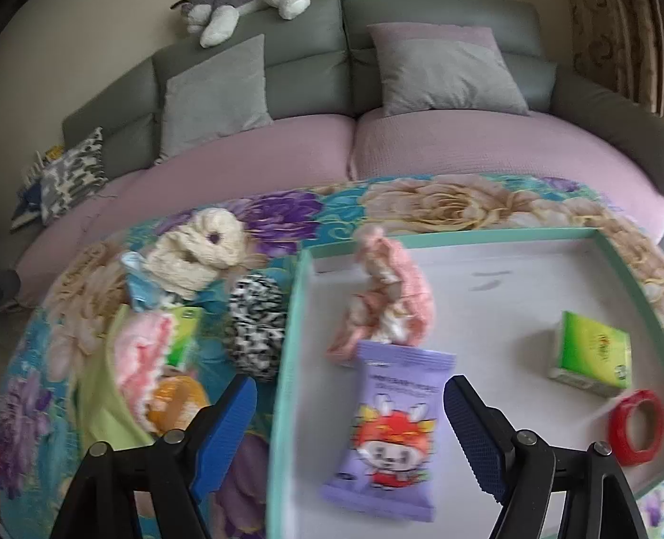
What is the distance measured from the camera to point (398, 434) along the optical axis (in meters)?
0.134

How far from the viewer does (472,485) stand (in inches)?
4.60

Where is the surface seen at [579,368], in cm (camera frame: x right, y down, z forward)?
(15.5, 5.8, 12.6)

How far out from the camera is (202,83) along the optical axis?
2.443 ft

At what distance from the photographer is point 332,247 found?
0.243 meters

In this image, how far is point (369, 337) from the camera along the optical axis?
0.598ft

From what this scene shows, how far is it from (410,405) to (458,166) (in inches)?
15.28

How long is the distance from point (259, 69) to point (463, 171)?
745 mm

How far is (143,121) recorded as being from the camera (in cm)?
93.1

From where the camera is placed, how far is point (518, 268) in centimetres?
22.0

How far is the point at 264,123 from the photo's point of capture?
74.8 centimetres

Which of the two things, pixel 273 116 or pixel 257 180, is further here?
pixel 273 116

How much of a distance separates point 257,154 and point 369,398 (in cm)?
55.8

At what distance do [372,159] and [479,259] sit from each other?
1.084ft

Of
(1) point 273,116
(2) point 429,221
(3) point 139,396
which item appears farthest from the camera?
(1) point 273,116

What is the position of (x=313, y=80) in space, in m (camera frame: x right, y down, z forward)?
(-0.066, -0.618, 0.807)

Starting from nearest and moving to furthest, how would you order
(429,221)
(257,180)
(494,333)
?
(494,333)
(429,221)
(257,180)

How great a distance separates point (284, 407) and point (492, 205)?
1.003 feet

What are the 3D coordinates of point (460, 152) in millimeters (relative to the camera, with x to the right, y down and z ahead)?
(215, -205, 437)

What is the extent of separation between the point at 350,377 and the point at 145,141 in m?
1.252

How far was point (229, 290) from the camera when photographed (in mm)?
276

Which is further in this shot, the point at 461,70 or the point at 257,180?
the point at 461,70

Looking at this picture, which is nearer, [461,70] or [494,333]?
[494,333]
